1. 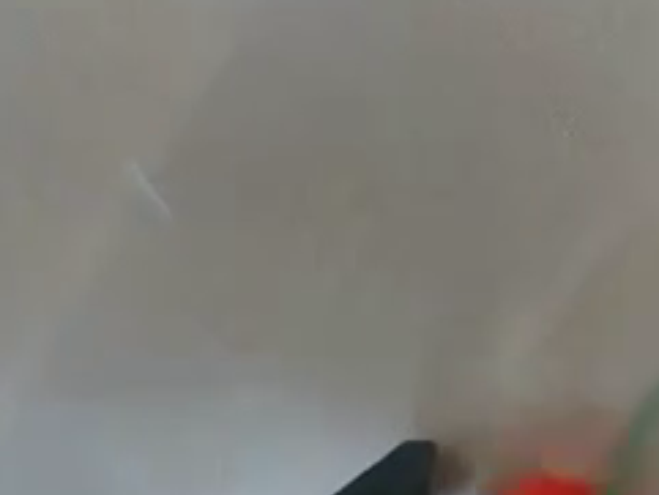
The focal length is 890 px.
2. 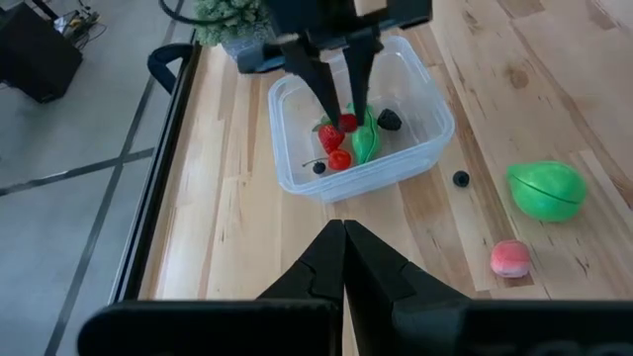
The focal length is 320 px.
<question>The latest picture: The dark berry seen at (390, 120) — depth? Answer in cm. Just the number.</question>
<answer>36.0</answer>
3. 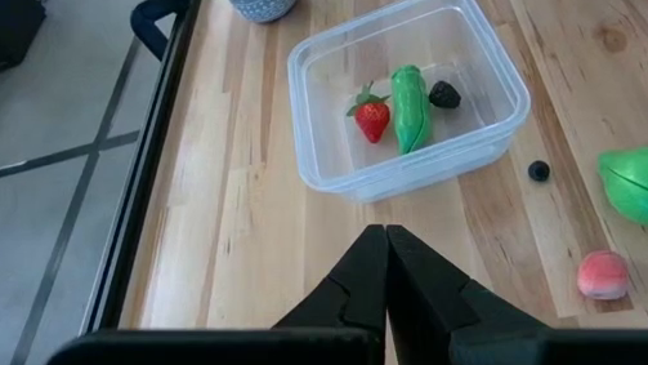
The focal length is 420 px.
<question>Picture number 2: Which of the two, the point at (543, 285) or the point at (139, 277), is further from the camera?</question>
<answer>point at (139, 277)</answer>
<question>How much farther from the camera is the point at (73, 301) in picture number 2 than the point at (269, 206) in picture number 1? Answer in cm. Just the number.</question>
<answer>155.1</answer>
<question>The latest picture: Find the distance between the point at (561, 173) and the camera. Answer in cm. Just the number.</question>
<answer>29.3</answer>
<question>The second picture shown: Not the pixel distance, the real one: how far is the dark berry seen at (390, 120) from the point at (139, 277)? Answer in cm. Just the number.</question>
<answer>34.4</answer>
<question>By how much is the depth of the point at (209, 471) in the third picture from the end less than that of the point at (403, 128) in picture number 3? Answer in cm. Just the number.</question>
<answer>23.4</answer>
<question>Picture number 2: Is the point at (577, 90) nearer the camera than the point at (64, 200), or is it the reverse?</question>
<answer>point at (577, 90)</answer>
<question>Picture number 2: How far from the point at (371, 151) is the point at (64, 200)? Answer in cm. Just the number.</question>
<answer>254.0</answer>
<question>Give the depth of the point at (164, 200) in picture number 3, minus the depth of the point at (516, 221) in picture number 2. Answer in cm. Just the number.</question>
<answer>16.7</answer>
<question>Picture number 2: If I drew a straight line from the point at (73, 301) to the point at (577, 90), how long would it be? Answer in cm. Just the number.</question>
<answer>215.3</answer>
